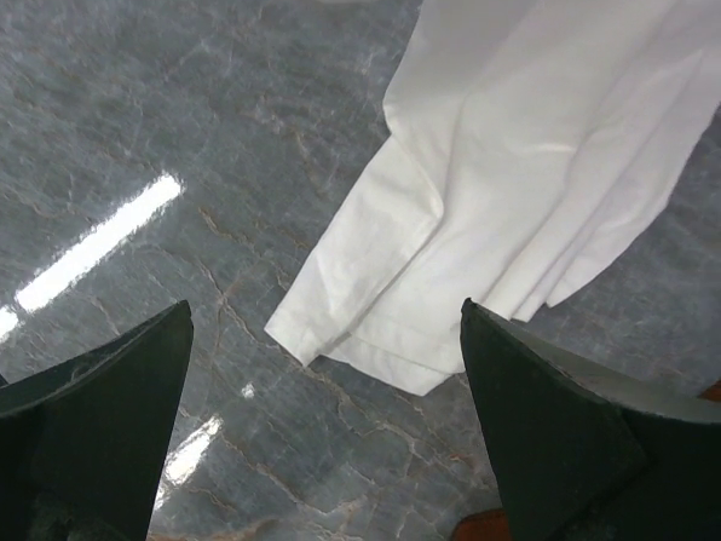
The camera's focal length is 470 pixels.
Project the fingertip-to-cream shirt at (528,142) vector onto the approach axis: how long is it?
[A] 27 millimetres [B] 106 millimetres [C] 54 millimetres [D] 209 millimetres
D
Looking at the gripper, is the cream shirt off to its left or its right?
[A] right [B] left
A
